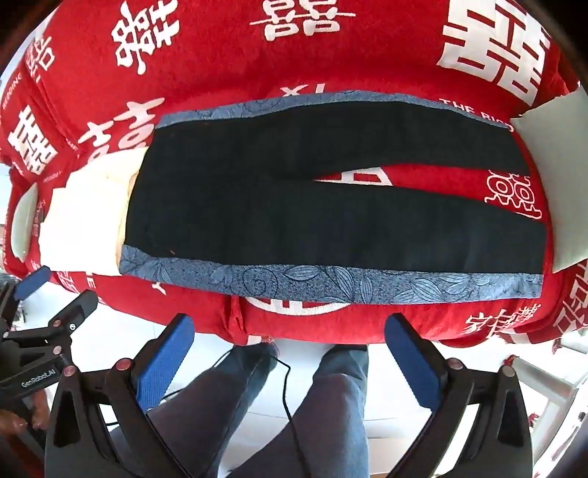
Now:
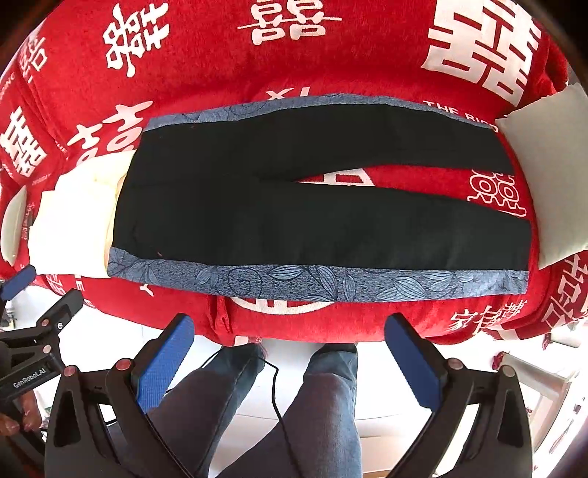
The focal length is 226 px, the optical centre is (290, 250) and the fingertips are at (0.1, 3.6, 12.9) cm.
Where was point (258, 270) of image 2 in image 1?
[273, 270]
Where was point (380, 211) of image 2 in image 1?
[394, 211]
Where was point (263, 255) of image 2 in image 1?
[276, 255]
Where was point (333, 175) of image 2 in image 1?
[351, 174]
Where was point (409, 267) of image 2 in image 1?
[426, 269]
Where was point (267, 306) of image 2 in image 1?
[282, 306]
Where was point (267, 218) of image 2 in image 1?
[283, 217]
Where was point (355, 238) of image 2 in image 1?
[372, 238]
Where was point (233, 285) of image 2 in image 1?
[248, 285]
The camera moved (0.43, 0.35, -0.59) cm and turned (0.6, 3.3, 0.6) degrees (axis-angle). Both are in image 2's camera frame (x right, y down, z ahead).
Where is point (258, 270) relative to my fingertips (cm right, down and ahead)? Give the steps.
Same point in image 1: (273, 270)
Lens distortion: small
Corrected for the turn = (273, 270) rotated by (-0.6, -3.3, -0.6) degrees = (260, 273)
Disparity in y = 273 - 270 = 3 px, too small to triangulate
Depth by eye ~ 31.6 cm
Right of the camera = (x - centre x) * depth / focal length = (258 - 290) * 31.6 / 226 = -4.5 cm
Down from the camera = (y - centre y) * depth / focal length = (270 - 250) * 31.6 / 226 = 2.8 cm
Offset = (right, down, depth) - fingertips = (-4.5, 2.8, 31.6) - (0.1, 3.6, 12.9) = (-4.6, -0.8, 18.7) cm
If I closed now, would that point be between the fingertips? no
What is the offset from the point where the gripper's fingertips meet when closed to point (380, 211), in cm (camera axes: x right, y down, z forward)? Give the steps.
Same point in image 1: (394, 211)
Lens distortion: small
Corrected for the turn = (394, 211) rotated by (-0.6, -3.3, -0.6) degrees = (378, 213)
Disparity in x = 378 - 380 = -2 px, too small to triangulate
Depth by eye ~ 30.3 cm
Right of the camera ~ 12.9 cm
Down from the camera ~ -5.6 cm
Offset = (right, down, depth) - fingertips = (12.9, -5.6, 30.3) - (0.1, 3.6, 12.9) = (12.8, -9.2, 17.4) cm
If I closed now, would that point be between the fingertips? no
